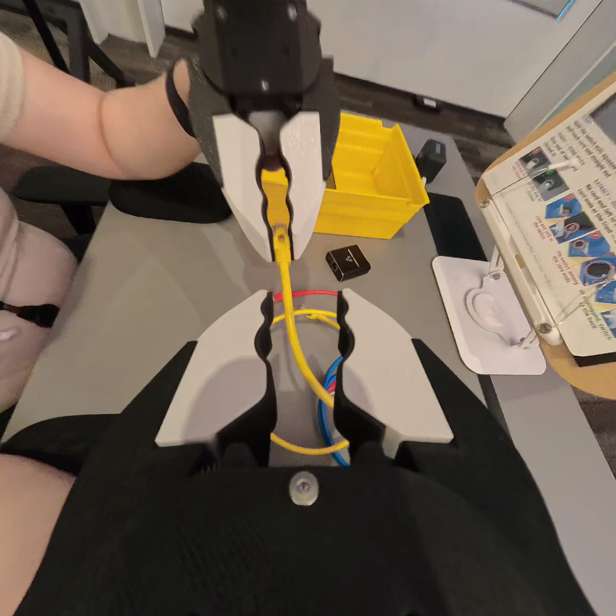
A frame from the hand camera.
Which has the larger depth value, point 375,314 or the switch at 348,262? The switch at 348,262
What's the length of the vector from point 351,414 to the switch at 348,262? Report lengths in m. 0.368 m
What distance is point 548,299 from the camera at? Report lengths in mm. 291 mm
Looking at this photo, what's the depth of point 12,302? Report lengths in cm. 31.9 cm
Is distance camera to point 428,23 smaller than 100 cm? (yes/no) No
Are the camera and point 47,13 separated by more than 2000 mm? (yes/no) No
